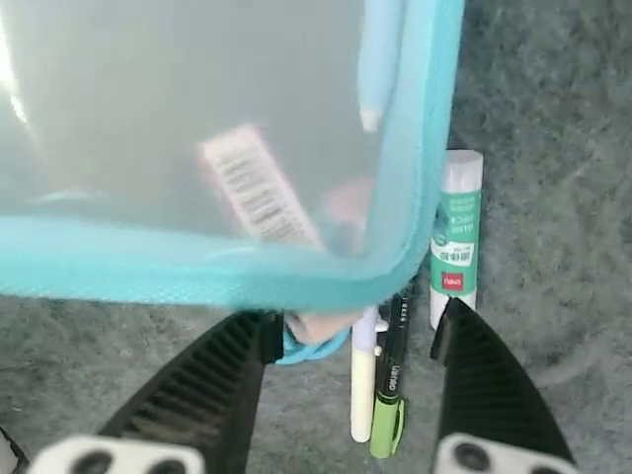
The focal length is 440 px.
distance camera to the surface at column 536, row 66: 17.0 cm
measured depth of the surface at column 130, row 328: 22.3 cm
lens-to-surface at column 236, row 365 distance: 9.6 cm
